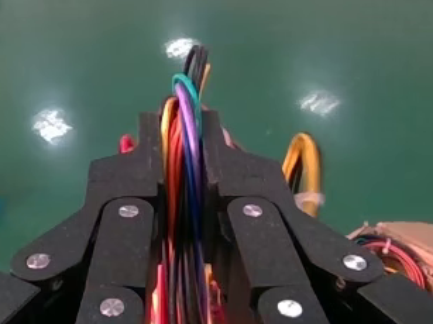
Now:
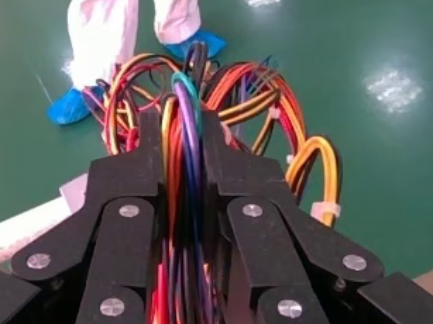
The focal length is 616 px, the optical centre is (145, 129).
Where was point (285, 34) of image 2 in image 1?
[55, 188]
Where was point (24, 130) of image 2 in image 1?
out of view
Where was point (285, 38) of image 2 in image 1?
[55, 192]
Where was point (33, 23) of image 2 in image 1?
out of view
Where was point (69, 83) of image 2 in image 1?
out of view
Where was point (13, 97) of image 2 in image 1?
out of view
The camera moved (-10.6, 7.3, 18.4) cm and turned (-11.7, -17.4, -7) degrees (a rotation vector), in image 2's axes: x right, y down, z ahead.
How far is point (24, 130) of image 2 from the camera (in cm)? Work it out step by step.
Same point in image 1: out of view, so can't triangulate
Estimated depth ≈ 202.6 cm
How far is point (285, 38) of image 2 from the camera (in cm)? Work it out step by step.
Same point in image 1: (55, 192)
Lens distortion: small
Corrected for the turn = (55, 192) rotated by (11.7, 17.4, 7) degrees = (244, 65)
Parallax in x = 244 - 285 = -41 px
Pixels from centre = 244 - 145 = 99 px
Depth = (focal length * move right - pixels from centre * move ahead) / parallax = (616 * (-10.6) - 99 * 18.4) / (-41) = (-6529.6 - 1821.6) / (-41) = -8351.2 / (-41) = 203.7 cm
